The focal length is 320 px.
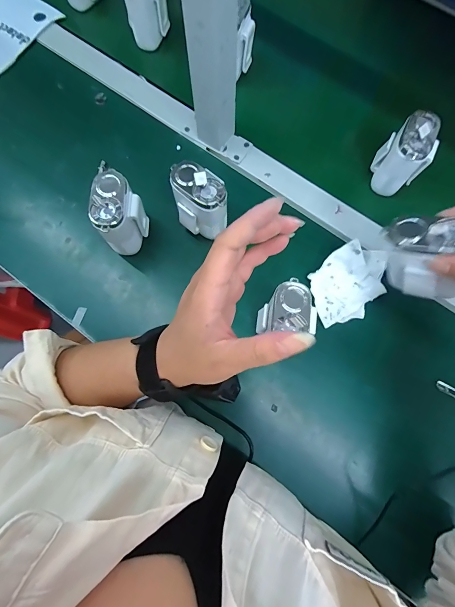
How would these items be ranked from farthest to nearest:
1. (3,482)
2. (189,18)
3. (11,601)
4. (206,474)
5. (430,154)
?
(430,154)
(189,18)
(206,474)
(3,482)
(11,601)

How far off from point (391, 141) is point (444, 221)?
0.190 m

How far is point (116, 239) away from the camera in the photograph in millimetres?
355

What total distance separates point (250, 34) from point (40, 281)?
1.410 ft

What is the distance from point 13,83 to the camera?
475 millimetres

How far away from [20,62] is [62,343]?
0.464 m

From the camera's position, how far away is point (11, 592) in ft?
0.427

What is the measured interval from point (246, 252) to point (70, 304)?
254 millimetres

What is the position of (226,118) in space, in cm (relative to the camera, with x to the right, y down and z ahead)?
(-0.1, -24.0, 41.5)

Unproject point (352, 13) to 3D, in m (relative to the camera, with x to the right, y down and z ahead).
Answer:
(0.218, -0.506, 0.559)

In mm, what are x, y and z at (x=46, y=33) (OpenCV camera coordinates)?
(-288, -428, 507)

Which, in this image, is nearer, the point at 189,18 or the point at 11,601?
the point at 11,601

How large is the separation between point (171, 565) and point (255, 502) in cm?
7.0

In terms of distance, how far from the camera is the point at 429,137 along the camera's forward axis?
368mm

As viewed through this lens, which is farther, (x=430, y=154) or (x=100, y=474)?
(x=430, y=154)

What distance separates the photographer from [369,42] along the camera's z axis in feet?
1.929

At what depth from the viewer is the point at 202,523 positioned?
0.205 metres

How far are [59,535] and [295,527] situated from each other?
0.159 metres

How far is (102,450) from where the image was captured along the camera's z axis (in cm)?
22.2

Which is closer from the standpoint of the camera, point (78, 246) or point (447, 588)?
point (447, 588)

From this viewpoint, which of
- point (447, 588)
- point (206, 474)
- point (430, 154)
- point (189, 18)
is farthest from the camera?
point (430, 154)

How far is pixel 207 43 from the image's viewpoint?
31.3 centimetres

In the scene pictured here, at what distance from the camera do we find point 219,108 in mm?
390
